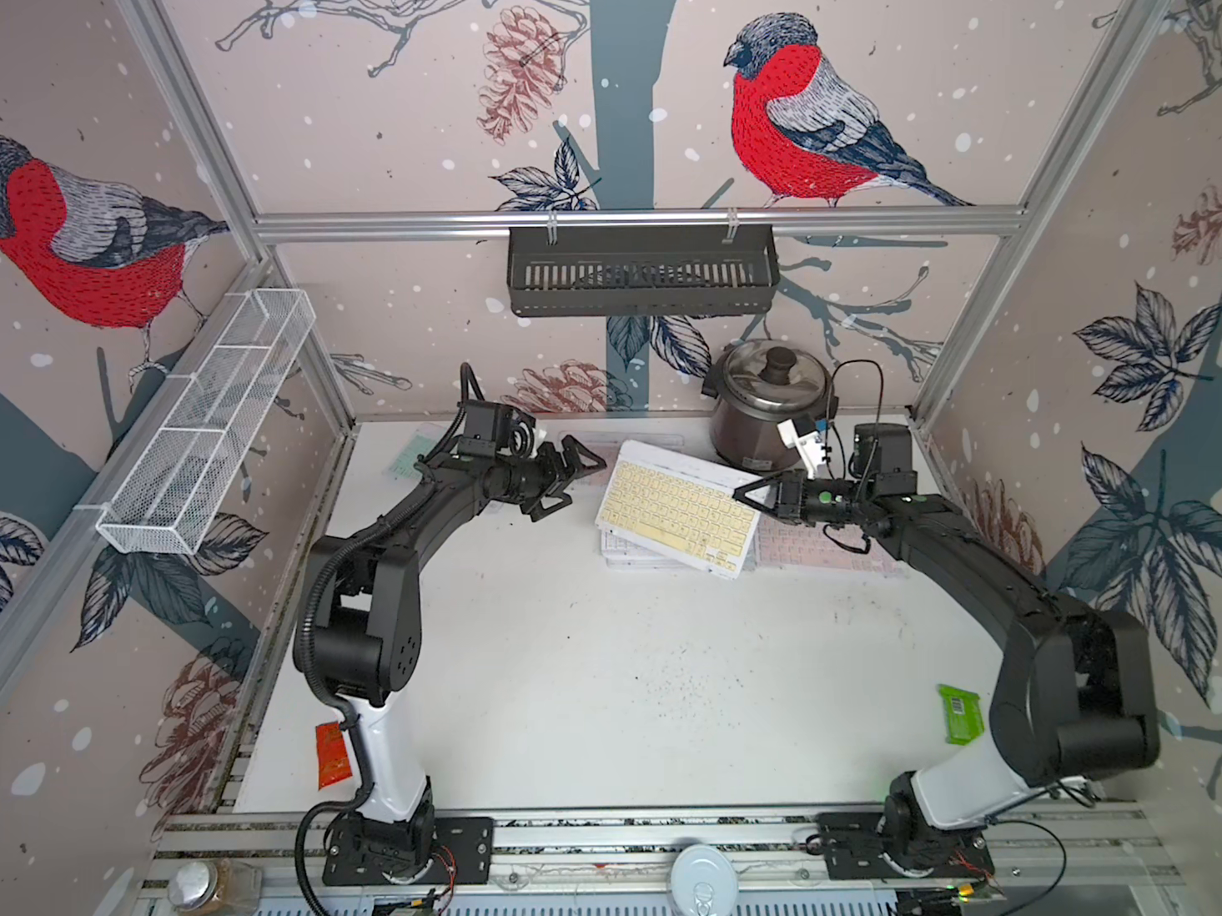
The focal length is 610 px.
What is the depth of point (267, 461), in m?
1.013
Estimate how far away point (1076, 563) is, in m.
0.854
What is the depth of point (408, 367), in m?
1.198
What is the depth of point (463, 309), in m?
1.096
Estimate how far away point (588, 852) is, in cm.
76.1
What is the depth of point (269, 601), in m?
1.024
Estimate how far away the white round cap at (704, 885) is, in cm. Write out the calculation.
Actual size ≈ 7.7 cm
Edge pixels: (670, 885), (739, 885)
Size in the image = 739 - 670 = 69 px
Distance = focal length × actual size / size in the image = 610 × 7.7 / 69 = 68.1 cm
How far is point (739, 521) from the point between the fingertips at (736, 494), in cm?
3.9
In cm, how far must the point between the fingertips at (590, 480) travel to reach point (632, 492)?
6.8
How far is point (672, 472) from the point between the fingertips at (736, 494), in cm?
10.4
